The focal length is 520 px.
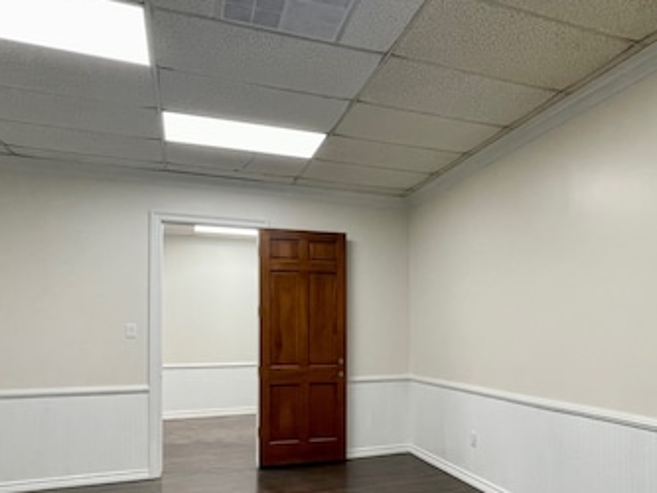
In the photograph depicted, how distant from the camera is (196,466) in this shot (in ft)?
16.3

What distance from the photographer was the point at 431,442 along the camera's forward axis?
477 centimetres

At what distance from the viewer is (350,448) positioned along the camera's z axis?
5.08 metres

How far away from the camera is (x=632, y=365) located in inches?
99.9

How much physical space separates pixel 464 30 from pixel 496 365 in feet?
7.99

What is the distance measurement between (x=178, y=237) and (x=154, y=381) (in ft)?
12.0

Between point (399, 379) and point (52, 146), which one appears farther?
point (399, 379)

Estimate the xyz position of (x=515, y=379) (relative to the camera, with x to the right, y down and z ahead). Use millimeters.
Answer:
(1396, 990, 3564)

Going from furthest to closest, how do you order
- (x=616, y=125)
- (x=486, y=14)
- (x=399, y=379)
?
(x=399, y=379), (x=616, y=125), (x=486, y=14)

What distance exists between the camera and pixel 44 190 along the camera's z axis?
15.9ft

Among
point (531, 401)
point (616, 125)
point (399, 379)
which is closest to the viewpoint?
point (616, 125)

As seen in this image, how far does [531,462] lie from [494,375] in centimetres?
76

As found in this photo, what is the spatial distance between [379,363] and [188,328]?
3693 millimetres

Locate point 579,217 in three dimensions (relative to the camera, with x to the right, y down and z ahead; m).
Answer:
(1.56, -0.17, 3.06)

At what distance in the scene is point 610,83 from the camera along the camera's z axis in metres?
2.84

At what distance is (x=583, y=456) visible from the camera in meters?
2.81

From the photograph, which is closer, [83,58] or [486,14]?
[486,14]

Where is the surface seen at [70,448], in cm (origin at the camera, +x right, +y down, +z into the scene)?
(-211, 173, 451)

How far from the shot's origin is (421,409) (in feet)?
16.6

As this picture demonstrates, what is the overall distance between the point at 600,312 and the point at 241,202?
3.51 m

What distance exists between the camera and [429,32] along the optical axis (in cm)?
255

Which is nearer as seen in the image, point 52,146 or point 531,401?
point 531,401

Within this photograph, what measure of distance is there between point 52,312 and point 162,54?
9.08 feet
